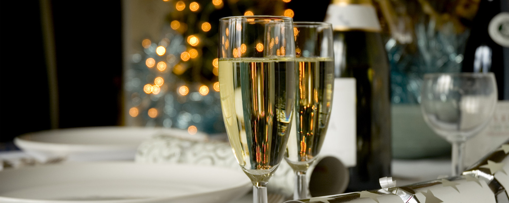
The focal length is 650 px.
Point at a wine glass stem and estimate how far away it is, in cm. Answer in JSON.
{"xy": [458, 157], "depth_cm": 68.0}
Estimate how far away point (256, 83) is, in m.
0.489
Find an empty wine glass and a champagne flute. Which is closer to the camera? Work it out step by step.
Empty wine glass: pixel (458, 107), depth: about 66.0 cm
Champagne flute: pixel (310, 98), depth: about 54.4 cm
Comparison: 54.4 < 66.0
Closer to the camera: champagne flute
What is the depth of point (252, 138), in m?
0.495
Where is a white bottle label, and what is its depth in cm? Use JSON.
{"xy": [342, 123], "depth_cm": 66.3}
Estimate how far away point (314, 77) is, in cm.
54.2
